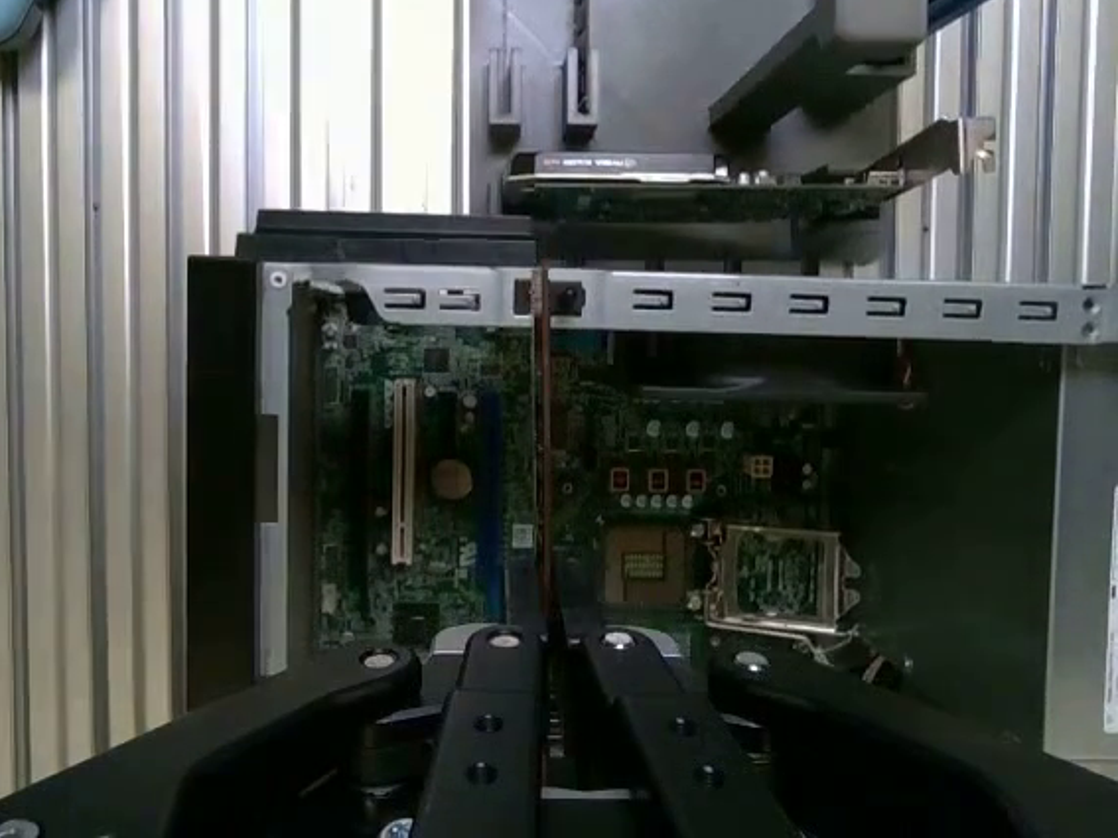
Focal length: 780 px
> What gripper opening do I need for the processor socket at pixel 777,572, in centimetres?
That'd be about 5.6 centimetres.
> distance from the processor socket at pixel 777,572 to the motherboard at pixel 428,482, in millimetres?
Roughly 175 millimetres.
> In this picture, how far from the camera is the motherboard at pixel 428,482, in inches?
That's 14.7 inches.
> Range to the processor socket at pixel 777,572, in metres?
It's roughly 0.378 metres from the lens.
